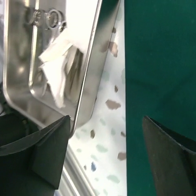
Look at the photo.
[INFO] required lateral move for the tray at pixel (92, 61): left
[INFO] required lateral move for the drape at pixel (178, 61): right
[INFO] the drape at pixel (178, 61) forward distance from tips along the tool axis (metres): 0.054
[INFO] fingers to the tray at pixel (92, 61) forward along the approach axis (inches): 2.5
